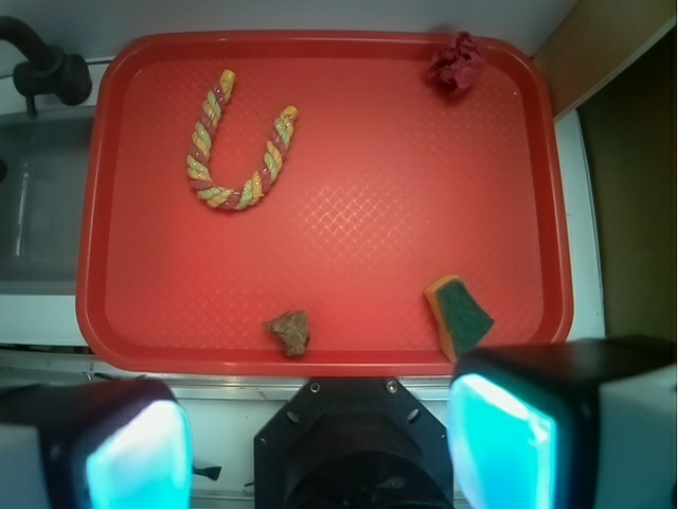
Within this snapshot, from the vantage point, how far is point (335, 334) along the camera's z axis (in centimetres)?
29.5

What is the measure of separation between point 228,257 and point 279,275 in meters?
0.046

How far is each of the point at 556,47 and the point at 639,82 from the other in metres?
0.078

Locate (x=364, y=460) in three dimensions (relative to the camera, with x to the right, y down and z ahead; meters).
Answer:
(0.025, 0.119, 0.203)

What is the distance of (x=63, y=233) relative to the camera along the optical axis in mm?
302

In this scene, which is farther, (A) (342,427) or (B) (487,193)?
(B) (487,193)

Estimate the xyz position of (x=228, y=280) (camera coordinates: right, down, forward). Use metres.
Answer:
(-0.080, 0.018, 0.297)

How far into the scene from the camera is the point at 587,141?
0.323 meters

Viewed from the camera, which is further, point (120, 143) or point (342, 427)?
point (120, 143)

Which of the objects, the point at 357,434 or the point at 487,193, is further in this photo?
the point at 487,193

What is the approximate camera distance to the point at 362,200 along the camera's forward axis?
30.6 cm

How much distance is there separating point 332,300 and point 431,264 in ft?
0.301

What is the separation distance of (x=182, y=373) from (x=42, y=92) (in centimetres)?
29.3

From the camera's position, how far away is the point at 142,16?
11.51 inches

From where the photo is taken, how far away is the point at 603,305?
311mm

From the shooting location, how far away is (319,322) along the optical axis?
296mm

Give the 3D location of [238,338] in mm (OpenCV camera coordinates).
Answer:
(-70, 66, 293)

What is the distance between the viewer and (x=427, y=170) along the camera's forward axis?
31.0 cm

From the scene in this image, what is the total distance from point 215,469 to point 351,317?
0.565 ft

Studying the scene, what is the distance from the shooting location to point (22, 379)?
0.936 feet

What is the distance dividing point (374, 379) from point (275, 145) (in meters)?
0.210
